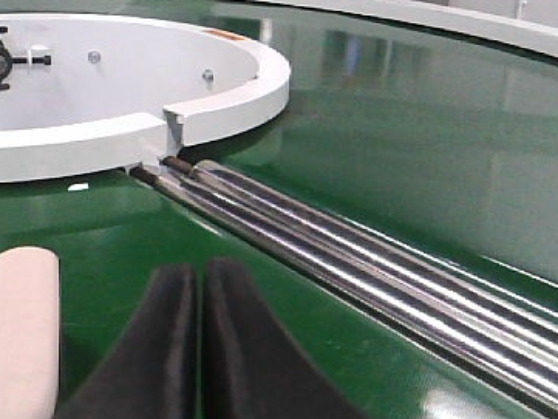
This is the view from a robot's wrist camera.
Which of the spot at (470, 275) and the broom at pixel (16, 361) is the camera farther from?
the spot at (470, 275)
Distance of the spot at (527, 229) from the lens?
roughly 63.5 centimetres
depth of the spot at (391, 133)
roughly 83.4 centimetres
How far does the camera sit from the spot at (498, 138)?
roughly 84.2 centimetres
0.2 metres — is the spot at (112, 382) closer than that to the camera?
yes
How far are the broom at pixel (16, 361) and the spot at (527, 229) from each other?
roughly 44.0 centimetres
